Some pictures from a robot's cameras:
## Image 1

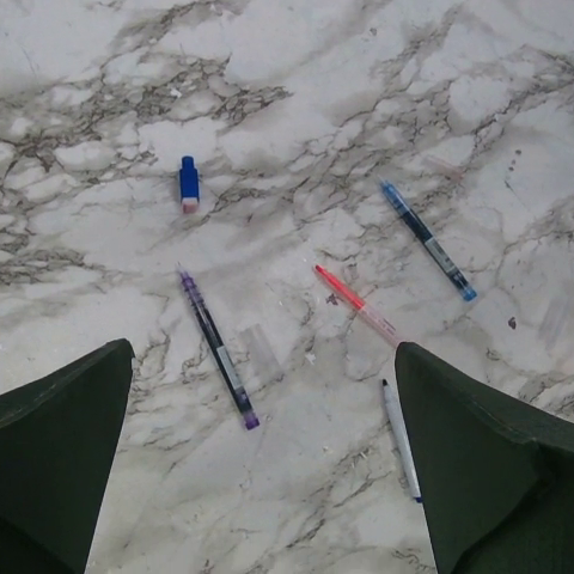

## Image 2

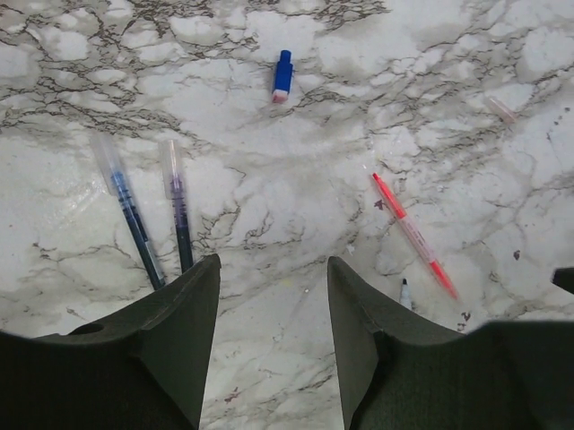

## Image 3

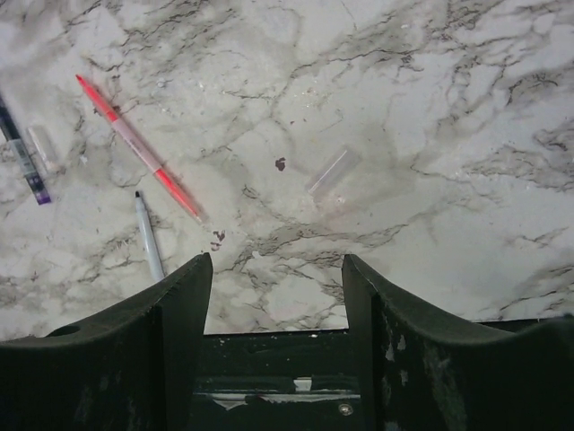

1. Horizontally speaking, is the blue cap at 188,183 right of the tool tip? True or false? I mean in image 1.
false
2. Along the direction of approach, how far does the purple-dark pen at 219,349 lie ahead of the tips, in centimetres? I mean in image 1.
9.3 centimeters
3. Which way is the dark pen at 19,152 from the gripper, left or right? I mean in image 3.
left
